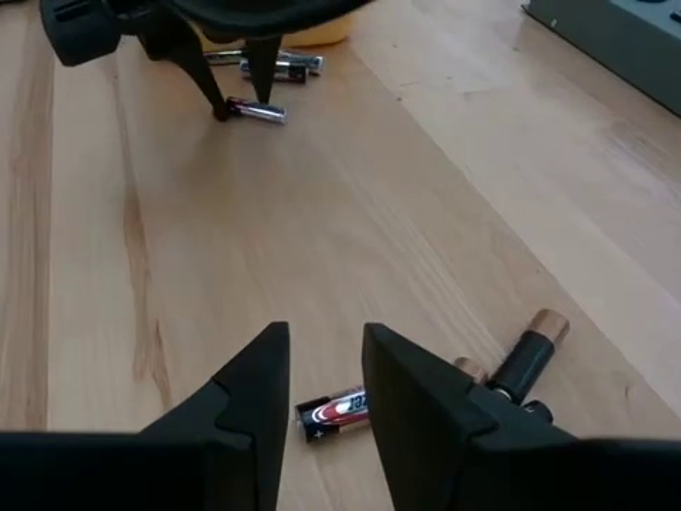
For the jaws to point directly at the battery at (331, 413), the camera frame direction is down.
For the fingertips to be even with the battery at (331, 413), the arm must advance 40 mm.
The side offset from the fingertips to the battery at (331, 413) works out to 6 mm right.
